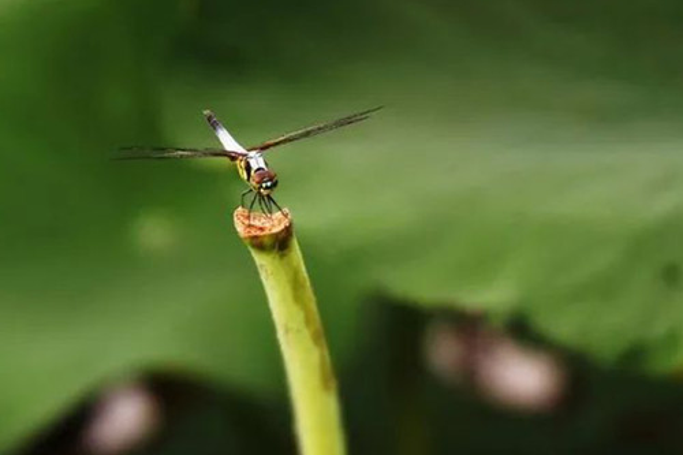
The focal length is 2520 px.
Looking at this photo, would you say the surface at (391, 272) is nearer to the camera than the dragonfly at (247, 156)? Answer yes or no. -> No
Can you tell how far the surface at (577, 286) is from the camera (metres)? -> 0.796 metres
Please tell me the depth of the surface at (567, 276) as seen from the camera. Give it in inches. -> 31.4 inches
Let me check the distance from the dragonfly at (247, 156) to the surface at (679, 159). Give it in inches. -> 10.8 inches
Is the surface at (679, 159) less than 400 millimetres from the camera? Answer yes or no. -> No
